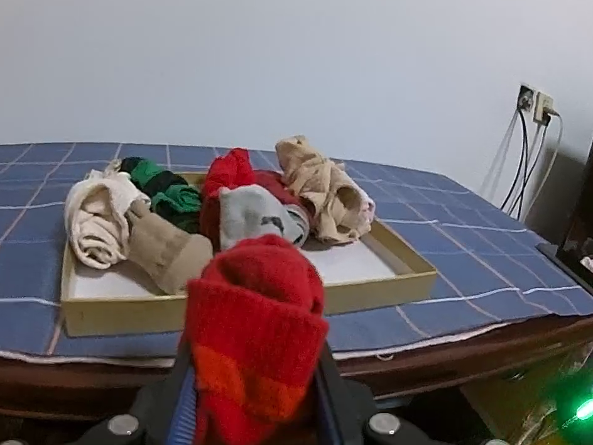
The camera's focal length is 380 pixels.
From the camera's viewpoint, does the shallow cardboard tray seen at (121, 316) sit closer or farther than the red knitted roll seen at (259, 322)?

farther

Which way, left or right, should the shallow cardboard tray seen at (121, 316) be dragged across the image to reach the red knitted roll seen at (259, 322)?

right

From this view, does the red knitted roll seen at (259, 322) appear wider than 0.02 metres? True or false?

true

